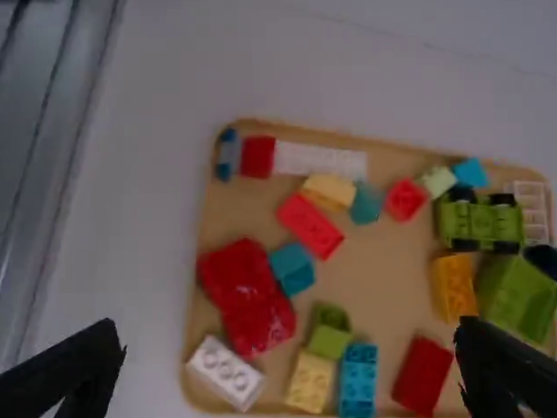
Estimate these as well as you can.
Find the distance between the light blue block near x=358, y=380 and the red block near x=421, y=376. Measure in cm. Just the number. 6.0
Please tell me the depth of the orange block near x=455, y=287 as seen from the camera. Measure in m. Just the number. 0.331
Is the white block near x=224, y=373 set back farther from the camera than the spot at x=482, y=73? no
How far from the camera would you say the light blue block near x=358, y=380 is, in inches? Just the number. 11.9
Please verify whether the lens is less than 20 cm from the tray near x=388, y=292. no
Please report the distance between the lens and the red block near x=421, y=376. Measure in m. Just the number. 0.308
